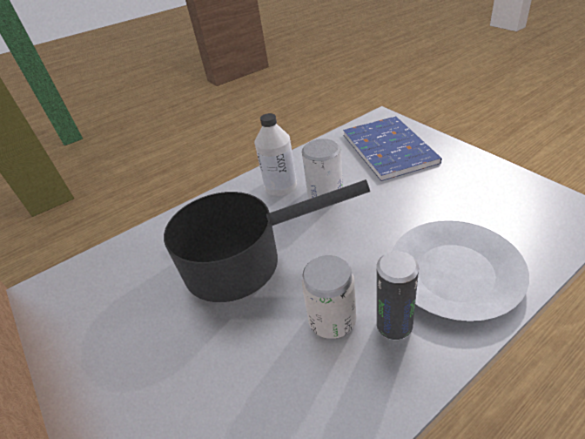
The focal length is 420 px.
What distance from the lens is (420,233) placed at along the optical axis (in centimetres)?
71.4

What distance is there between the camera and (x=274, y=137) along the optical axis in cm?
79.8

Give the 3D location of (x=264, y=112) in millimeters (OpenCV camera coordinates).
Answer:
(-174, -665, 2630)

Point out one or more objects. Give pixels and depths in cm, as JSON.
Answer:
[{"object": "plate", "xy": [465, 270], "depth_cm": 65.6}, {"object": "pot", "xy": [231, 234], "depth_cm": 79.6}, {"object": "book", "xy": [391, 148], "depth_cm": 92.7}, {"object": "can", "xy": [396, 294], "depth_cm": 51.5}]

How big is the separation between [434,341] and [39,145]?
6.484ft

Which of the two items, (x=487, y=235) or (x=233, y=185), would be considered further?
(x=233, y=185)

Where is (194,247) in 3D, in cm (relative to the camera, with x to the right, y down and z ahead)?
(-17.6, 5.1, 77.4)

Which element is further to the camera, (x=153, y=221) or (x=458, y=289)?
(x=153, y=221)

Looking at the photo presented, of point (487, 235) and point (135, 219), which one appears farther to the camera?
point (135, 219)

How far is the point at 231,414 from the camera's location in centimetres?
54.4

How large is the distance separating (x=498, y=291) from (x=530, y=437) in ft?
2.347

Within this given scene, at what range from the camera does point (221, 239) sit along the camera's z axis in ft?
2.589

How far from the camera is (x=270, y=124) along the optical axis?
788mm

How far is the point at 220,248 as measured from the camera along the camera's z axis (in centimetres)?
77.2

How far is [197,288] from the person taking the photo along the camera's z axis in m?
0.674

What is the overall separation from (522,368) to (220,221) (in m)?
1.015

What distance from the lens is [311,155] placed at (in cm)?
77.2

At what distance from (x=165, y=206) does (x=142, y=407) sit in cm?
153.8
